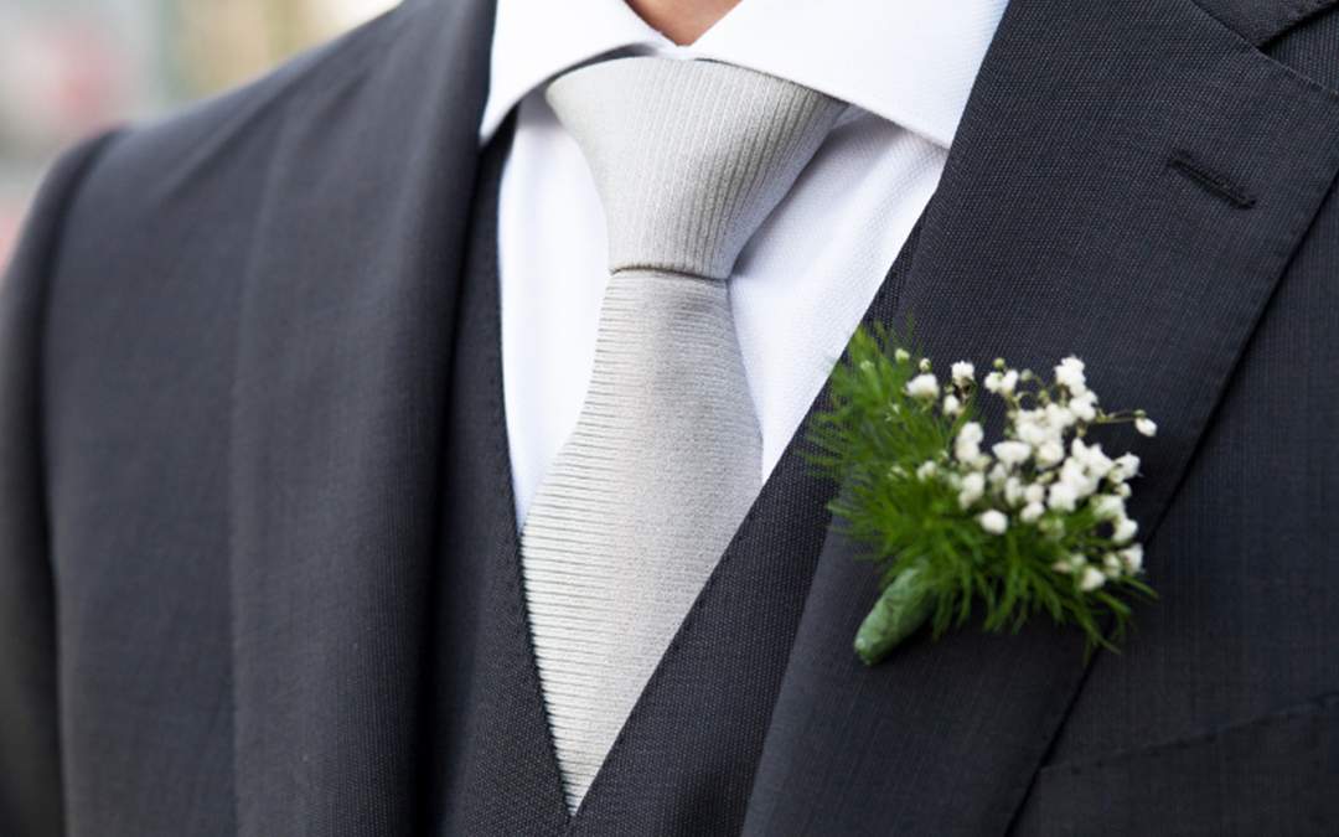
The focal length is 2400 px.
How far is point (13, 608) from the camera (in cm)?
67.5
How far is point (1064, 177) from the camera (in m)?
0.54
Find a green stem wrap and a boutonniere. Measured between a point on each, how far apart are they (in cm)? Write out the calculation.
Green stem wrap: at (893, 616), depth ≈ 50.5 cm
Boutonniere: at (980, 497), depth ≈ 49.0 cm
Offset across the image ≈ 3.0 cm
Depth offset = 50.5 - 49.0 = 1.5 cm
Straight-line distance = sqrt(offset across the image^2 + depth offset^2) = sqrt(3.0^2 + 1.5^2) = 3.4 cm
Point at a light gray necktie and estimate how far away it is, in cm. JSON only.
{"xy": [655, 380], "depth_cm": 57.0}
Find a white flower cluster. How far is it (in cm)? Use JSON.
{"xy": [1040, 463], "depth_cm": 49.0}
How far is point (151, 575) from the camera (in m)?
0.64
